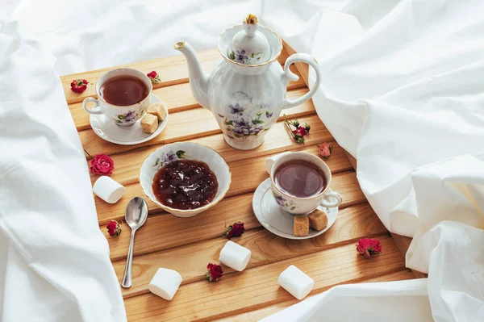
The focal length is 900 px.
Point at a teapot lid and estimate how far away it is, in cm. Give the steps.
Position in the image: (249, 43)
Edge pixels: (248, 64), (252, 14)
Span in the image = √((252 − 248)² + (64 − 14)²) = 50 px
Actual span ≈ 7.1 cm
Depth = focal length × actual span / span in the image = 900 × 7.1 / 50 = 127.8 cm
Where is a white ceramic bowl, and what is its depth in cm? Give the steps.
Position in the image: (185, 154)
Edge pixels: (141, 169), (231, 173)
Span in the image = √((231 − 141)² + (173 − 169)²) = 90 px
Actual span ≈ 13.1 cm
Depth = focal length × actual span / span in the image = 900 × 13.1 / 90 = 131.0 cm
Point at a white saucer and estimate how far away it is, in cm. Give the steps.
Position in the image: (281, 216)
Edge pixels: (252, 203), (327, 229)
Span in the image = √((327 − 252)² + (229 − 203)²) = 79 px
Actual span ≈ 11.4 cm
Depth = focal length × actual span / span in the image = 900 × 11.4 / 79 = 129.9 cm
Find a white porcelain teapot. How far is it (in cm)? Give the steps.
Position in the image: (247, 81)
Edge pixels: (244, 149), (248, 15)
Span in the image = √((248 − 244)² + (149 − 15)²) = 134 px
Actual span ≈ 19.6 cm
Depth = focal length × actual span / span in the image = 900 × 19.6 / 134 = 131.6 cm
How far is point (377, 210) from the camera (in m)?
1.299
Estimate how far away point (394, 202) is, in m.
1.285
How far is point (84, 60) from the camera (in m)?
1.728
